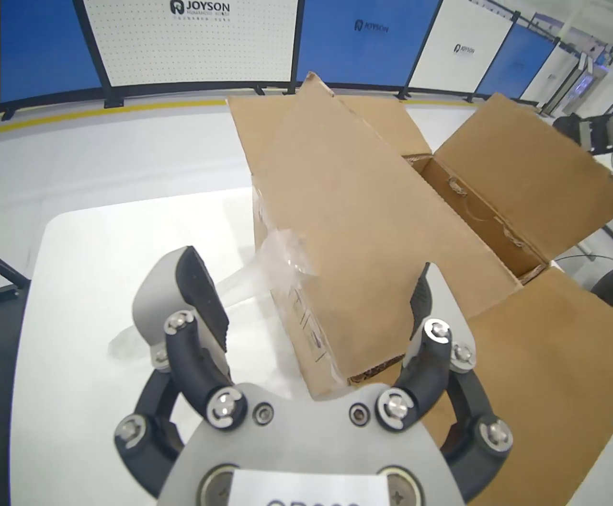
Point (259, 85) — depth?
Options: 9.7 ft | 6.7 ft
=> 6.7 ft
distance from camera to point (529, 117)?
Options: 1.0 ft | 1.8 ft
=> 1.0 ft
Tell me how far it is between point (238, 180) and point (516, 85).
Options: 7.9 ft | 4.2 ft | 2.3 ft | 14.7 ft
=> 14.7 ft
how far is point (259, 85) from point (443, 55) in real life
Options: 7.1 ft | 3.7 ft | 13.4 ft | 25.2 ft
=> 7.1 ft
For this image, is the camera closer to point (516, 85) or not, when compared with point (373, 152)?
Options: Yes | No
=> No
